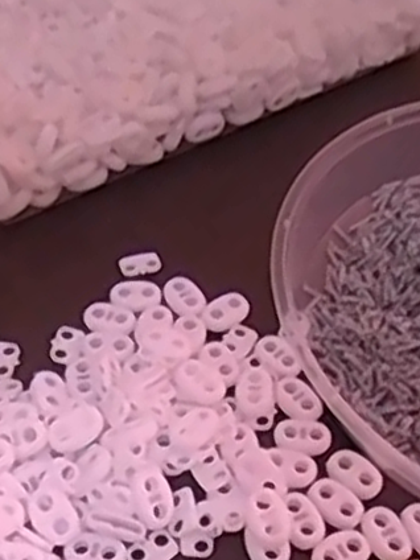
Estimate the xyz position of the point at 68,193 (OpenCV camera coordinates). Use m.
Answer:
(-0.069, -0.041, 0.433)

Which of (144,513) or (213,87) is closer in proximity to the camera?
(144,513)

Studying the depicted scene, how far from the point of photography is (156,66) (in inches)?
17.82

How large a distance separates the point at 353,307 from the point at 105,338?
109mm

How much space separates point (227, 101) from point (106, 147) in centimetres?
6.9

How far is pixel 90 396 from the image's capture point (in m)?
0.35

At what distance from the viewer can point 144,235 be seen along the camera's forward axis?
458mm

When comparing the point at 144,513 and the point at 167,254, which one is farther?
the point at 167,254

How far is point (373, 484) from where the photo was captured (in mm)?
333

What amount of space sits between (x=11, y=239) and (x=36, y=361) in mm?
77

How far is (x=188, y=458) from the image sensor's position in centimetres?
33.3

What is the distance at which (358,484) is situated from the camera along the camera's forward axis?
1.092ft

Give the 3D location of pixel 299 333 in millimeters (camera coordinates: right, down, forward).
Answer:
(38, 23, 380)

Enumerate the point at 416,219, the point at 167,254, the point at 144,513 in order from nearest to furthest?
the point at 144,513 < the point at 416,219 < the point at 167,254

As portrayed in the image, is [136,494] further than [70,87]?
No

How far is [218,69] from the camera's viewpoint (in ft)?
1.47

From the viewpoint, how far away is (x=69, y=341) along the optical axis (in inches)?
14.80

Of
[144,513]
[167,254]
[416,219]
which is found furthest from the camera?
[167,254]

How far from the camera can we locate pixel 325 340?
37.6 centimetres

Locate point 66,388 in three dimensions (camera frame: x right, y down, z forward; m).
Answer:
(-0.058, 0.044, 0.355)

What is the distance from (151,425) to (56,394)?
0.04m

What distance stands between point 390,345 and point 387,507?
0.07 m

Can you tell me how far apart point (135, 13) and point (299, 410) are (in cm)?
24.7
